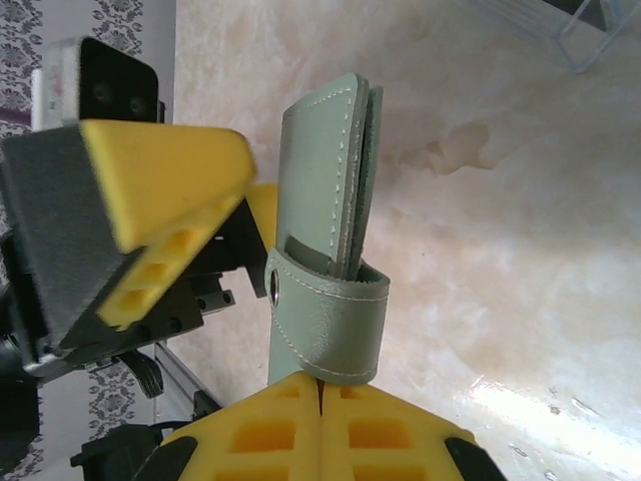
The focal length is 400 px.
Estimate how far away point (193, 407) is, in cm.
53.9
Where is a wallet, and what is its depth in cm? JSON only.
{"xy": [328, 298], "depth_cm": 8.2}
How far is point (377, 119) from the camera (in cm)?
8.2
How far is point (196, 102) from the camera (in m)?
0.534
